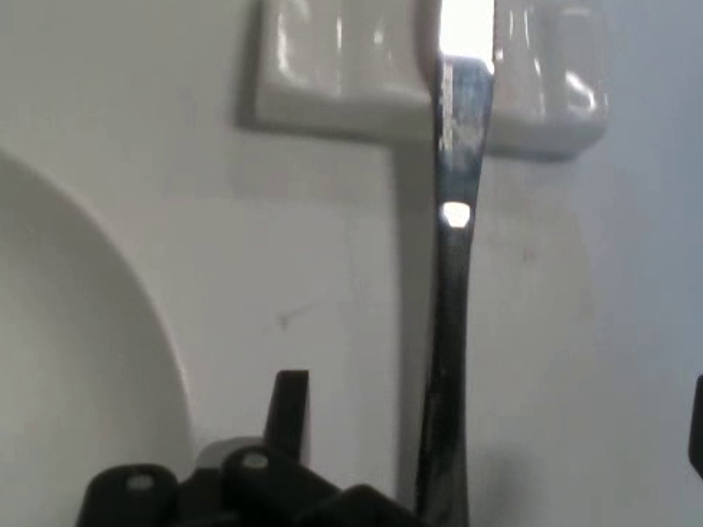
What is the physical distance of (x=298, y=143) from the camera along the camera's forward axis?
0.25m

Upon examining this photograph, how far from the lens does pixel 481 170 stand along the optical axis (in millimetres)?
262

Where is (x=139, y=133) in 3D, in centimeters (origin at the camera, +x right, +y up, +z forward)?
(-6.0, 3.7, 24.4)

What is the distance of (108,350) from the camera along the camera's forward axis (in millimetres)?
213

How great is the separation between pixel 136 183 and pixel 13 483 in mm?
84

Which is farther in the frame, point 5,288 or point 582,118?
point 582,118

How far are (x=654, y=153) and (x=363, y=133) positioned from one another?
9.4 cm

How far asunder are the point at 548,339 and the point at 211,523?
0.15 m

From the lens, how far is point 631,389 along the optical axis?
25.6cm

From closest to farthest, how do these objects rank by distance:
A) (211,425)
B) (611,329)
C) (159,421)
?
(159,421) < (211,425) < (611,329)

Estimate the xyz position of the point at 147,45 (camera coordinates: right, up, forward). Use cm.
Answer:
(-5.9, 6.3, 25.0)

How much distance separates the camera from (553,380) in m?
0.25

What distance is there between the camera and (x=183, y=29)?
25.3 cm

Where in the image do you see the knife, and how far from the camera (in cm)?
[453, 326], 23.9 cm

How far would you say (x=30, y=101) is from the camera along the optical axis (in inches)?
9.46

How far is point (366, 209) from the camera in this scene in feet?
0.83

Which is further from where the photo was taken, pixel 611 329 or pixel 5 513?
pixel 611 329

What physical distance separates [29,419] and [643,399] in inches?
6.63
